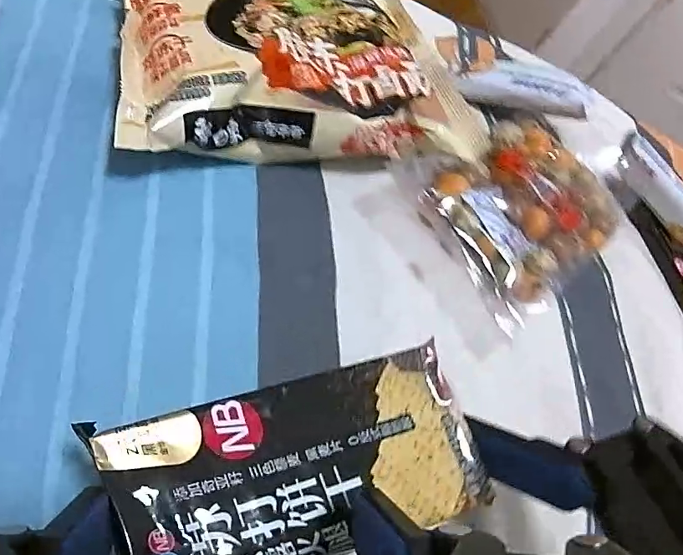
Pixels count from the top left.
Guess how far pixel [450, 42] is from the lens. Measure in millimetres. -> Depth: 431 mm.
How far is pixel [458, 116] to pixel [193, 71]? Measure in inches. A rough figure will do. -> About 5 in.
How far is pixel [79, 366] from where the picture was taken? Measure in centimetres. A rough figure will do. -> Close to 20 cm.
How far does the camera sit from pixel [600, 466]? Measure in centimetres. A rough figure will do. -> 17 cm.
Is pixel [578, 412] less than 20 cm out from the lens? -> No.
